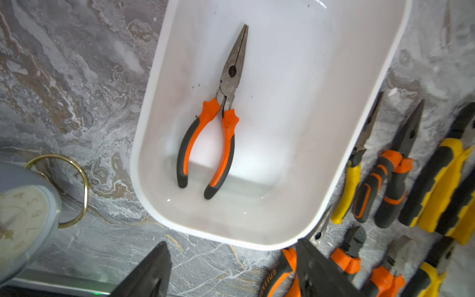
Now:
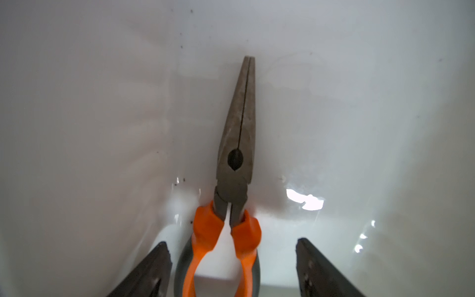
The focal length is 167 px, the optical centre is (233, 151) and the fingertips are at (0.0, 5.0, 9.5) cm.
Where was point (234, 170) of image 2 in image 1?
[231, 77]
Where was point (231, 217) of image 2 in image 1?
[224, 107]
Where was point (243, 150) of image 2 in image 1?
[237, 67]
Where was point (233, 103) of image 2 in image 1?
[236, 43]
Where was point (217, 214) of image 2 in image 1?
[217, 101]
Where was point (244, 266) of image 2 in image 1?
[227, 137]
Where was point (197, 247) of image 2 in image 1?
[204, 117]
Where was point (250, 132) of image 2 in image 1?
[241, 59]
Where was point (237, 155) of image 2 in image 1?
[233, 69]
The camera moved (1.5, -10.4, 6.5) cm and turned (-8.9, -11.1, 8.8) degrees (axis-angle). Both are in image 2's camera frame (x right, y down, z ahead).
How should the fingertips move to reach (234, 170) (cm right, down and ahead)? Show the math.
Match in image 1: (231, 77)
Lens distortion: small, but non-square pixels can throw off triangulation
Estimated depth ~ 8.2 cm
Right of the camera = (x - centre x) * depth / focal length = (234 - 233) * 8.2 / 167 = 0.0 cm
Down from the camera = (y - centre y) * depth / focal length = (170 - 151) * 8.2 / 167 = 0.9 cm
From the fingertips = (right, down, depth) - fingertips = (0.0, 0.9, 8.2) - (0.0, 5.0, 9.5) = (0.0, -4.1, -1.3) cm
Would closing now pinch that exact spot? no
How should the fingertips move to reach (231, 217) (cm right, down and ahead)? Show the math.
Match in image 1: (224, 107)
Lens distortion: small
Corrected for the turn = (224, 107) rotated by (8.9, 11.1, -8.8) degrees = (248, 77)
Shift in y = 77 - 217 = -140 px
Pixels from centre = 77 - 151 = -74 px
Depth = (focal length * move down - pixels from centre * move ahead) / shift = (167 * (-10.4) - (-74) * 6.5) / (-140) = (-1736.8 - (-481)) / (-140) = -1255.8 / (-140) = 9.0 cm
Right of the camera ~ -0.1 cm
Down from the camera ~ 3.3 cm
From the fingertips = (right, down, depth) - fingertips = (-0.1, 3.3, 9.0) - (0.0, 5.0, 9.5) = (-0.1, -1.7, -0.5) cm
Would closing now pinch that exact spot? maybe
